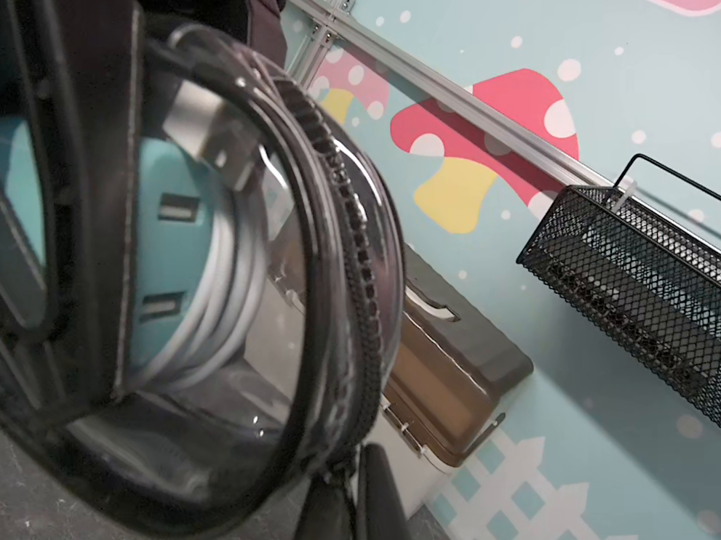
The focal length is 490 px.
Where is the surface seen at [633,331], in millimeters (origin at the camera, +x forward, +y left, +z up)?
(417, -223, -44)

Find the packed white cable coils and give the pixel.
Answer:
(216, 305)

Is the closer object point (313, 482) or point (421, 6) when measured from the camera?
point (313, 482)

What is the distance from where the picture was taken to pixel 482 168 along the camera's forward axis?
2.207 feet

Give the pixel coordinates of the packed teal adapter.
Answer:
[172, 213]

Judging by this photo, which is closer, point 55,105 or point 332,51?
point 55,105

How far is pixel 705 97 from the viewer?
53.4 cm

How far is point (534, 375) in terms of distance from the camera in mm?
629

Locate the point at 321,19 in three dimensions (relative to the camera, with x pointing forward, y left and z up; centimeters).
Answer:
(79.5, 6.7, 40.2)

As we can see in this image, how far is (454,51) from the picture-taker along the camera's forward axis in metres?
0.70

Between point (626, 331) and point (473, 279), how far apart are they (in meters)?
0.27

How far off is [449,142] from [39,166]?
0.68 metres

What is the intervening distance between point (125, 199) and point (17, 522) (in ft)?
1.35

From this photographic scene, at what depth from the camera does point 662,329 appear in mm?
404

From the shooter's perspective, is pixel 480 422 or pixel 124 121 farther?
pixel 480 422

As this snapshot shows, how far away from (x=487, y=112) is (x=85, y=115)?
0.62 meters

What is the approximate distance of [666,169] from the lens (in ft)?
1.70

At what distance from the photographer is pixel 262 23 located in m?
0.11

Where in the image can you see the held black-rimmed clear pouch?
(260, 281)

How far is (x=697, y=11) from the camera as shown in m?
0.54
